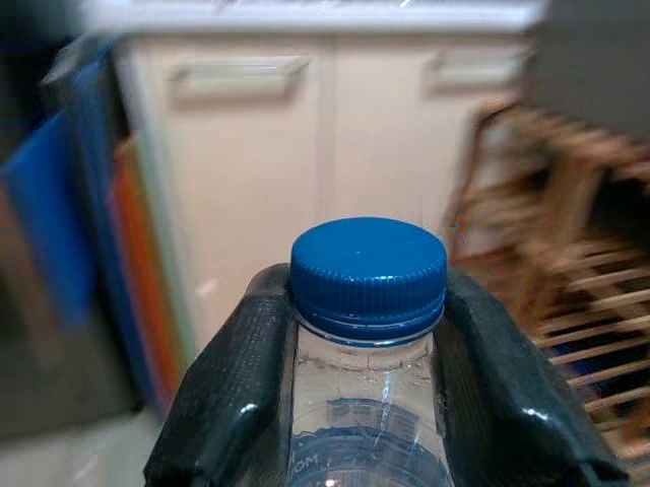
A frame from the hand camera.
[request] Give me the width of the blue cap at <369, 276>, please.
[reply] 2.7cm.
